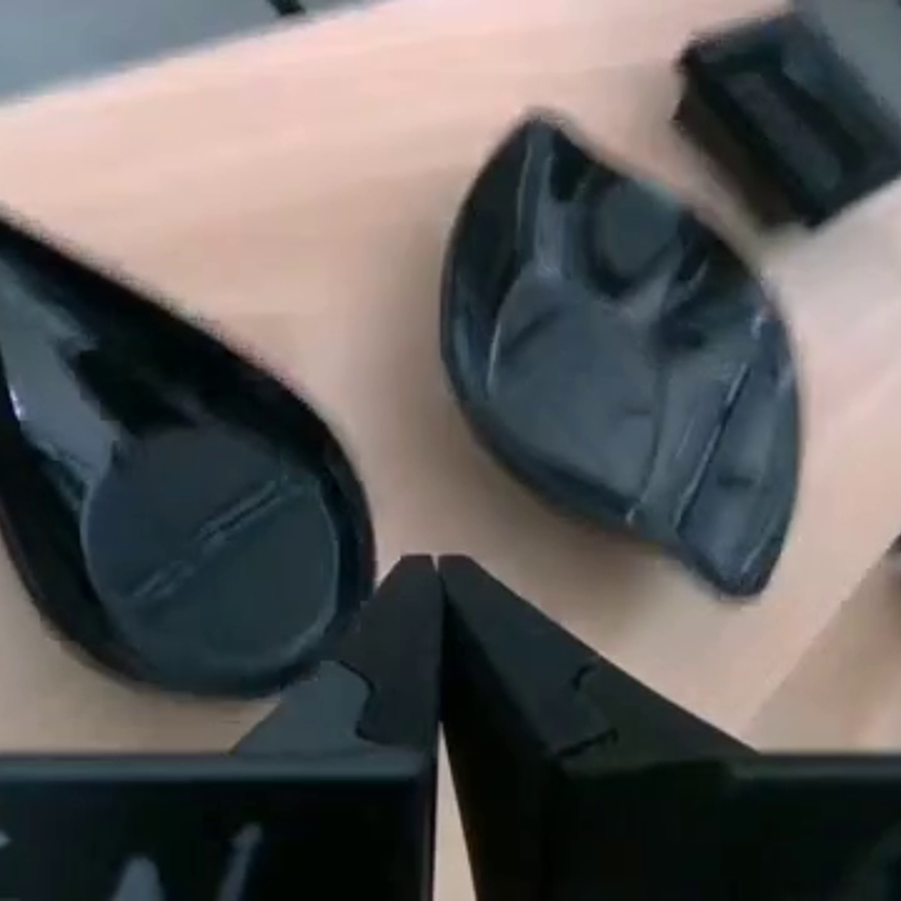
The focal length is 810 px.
Input: I'm curious how wide the rounded plate at (624, 351) is. In inches, please.
Output: 3.3 in.
Input: Looking at this photo, is the rounded plate at (624, 351) or the teardrop plate at (123, 476) farther from where the picture was taken?
Output: The rounded plate.
Input: How far is the teardrop plate at (123, 476) away from the rounded plate at (624, 351) (inches)?
Output: 4.1 in.
